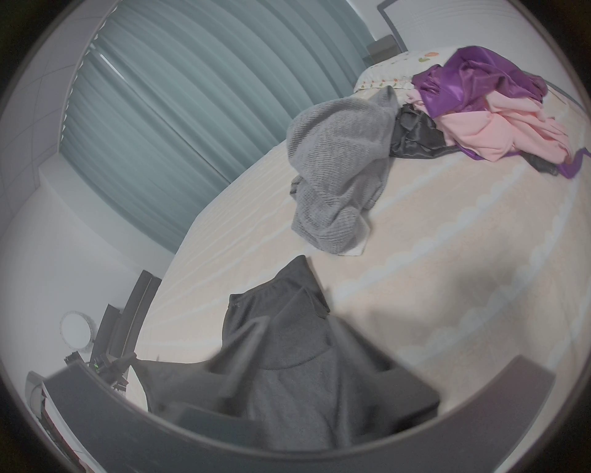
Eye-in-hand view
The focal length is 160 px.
> Please tell me the depth of the spot at pixel (352, 317) as seen from the camera.
The spot at pixel (352, 317) has a depth from the camera of 5.0 inches.
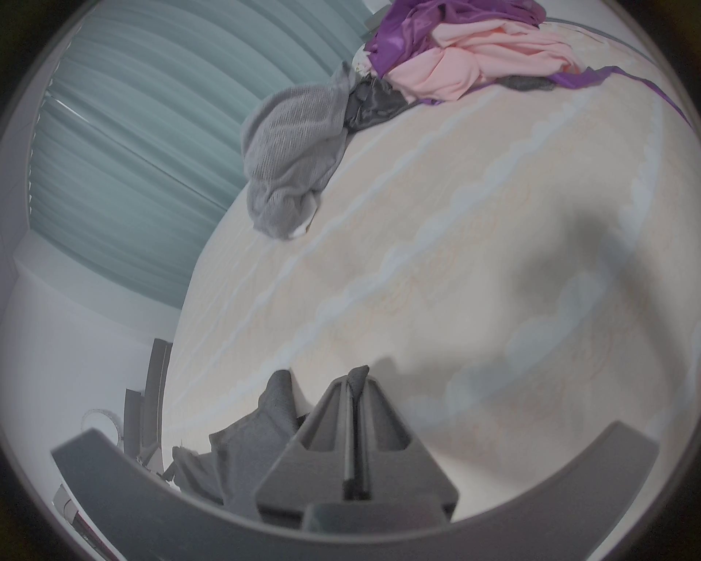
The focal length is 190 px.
> Please tell me the depth of the spot at pixel (228, 320) as seen from the camera.
The spot at pixel (228, 320) has a depth from the camera of 9.7 inches.
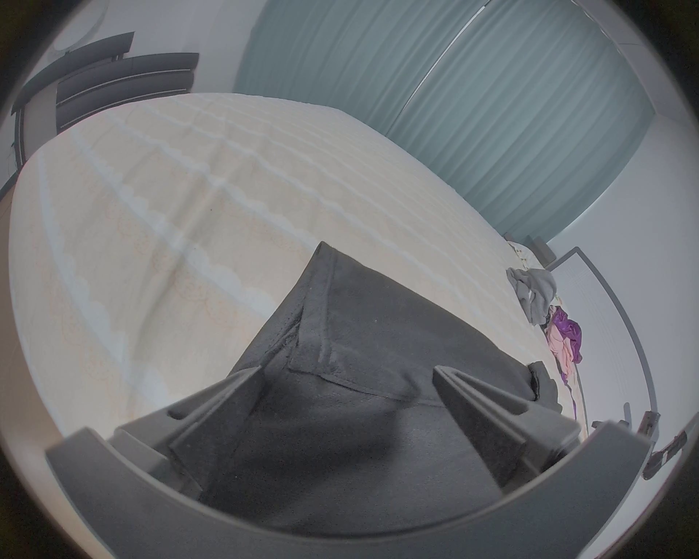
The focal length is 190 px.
> Please tell me the depth of the spot at pixel (351, 110) as seen from the camera.
The spot at pixel (351, 110) has a depth from the camera of 44.6 inches.
